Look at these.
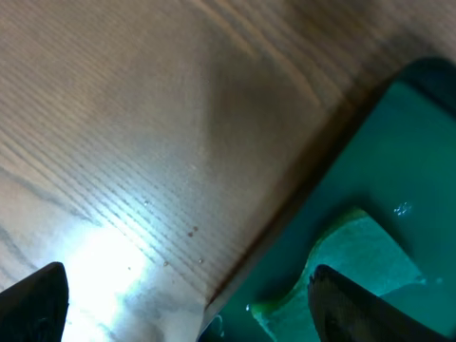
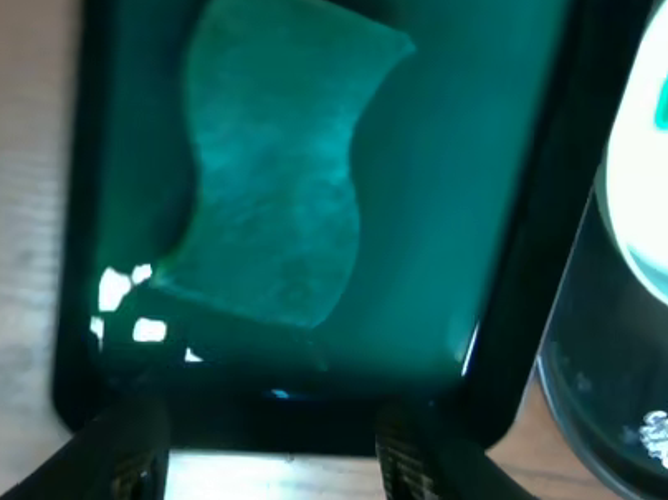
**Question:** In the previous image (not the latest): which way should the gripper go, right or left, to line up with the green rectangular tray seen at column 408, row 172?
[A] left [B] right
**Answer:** [B] right

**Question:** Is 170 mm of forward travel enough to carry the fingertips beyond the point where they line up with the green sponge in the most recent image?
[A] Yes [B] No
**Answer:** [A] Yes

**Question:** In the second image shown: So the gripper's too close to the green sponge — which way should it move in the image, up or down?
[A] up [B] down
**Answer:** [B] down

